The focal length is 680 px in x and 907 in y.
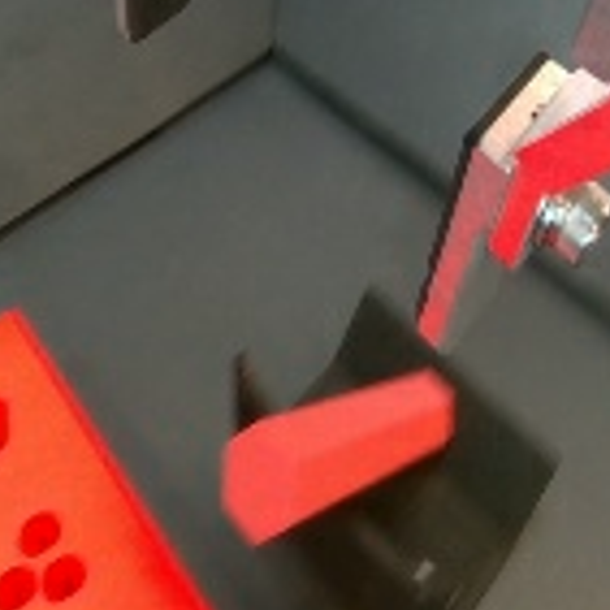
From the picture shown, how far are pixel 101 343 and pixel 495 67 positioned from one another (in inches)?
11.77

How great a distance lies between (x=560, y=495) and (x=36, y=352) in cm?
27.7

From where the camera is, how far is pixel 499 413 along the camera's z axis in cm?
35.0

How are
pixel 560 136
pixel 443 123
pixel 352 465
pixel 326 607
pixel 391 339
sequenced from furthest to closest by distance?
pixel 443 123 → pixel 391 339 → pixel 326 607 → pixel 352 465 → pixel 560 136

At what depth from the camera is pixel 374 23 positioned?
20.47 inches

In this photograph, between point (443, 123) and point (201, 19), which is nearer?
point (443, 123)

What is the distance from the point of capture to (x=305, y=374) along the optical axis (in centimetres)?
40.0

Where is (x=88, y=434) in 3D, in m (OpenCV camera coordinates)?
(-0.101, 0.045, 0.310)

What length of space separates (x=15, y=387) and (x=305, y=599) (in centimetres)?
16.0

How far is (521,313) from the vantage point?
43.6 cm

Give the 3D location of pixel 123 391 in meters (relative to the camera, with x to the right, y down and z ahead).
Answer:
(-0.105, 0.037, 0.384)

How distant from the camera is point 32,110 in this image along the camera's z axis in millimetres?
444

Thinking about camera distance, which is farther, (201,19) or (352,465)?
(201,19)

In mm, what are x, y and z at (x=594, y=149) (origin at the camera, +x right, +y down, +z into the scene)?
(40, -16, 96)

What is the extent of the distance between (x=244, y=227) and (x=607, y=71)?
375 mm

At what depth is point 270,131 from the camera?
51.6 centimetres

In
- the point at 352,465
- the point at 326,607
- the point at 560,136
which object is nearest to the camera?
the point at 560,136

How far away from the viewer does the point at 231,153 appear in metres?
0.500

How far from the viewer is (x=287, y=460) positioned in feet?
0.769

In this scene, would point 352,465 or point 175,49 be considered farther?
point 175,49

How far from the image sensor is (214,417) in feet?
1.246

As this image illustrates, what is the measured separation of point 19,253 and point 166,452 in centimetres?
15.8

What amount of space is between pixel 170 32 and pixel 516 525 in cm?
35.2
